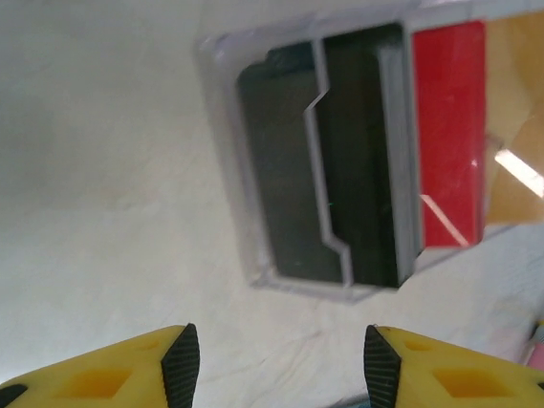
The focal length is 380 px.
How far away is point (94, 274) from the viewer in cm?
13.1

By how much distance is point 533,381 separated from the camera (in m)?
0.061

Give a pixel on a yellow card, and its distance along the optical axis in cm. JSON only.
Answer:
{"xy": [518, 117], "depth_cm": 14.6}

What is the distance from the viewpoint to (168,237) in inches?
5.68

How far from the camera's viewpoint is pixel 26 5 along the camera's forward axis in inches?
4.24

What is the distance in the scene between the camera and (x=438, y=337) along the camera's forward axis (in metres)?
0.279

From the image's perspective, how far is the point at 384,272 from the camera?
0.443 feet

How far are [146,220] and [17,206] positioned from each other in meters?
0.040

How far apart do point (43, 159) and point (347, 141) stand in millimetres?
96

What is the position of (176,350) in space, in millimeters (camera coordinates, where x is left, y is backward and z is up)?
(19, -76, -30)

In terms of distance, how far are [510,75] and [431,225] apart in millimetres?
65

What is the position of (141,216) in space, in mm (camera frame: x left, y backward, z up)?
(47, -137, -5)

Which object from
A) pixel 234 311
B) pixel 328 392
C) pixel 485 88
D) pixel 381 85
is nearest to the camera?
pixel 381 85

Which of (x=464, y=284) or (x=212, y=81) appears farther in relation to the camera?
(x=464, y=284)

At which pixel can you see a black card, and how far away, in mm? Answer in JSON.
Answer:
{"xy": [360, 155], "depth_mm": 124}

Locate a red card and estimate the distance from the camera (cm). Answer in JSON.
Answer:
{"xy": [448, 136], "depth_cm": 13.8}

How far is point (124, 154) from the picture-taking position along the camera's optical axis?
0.130m

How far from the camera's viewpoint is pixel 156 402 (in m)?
0.065

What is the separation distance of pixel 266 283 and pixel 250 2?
12.0 centimetres

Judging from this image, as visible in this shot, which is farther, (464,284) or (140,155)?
(464,284)
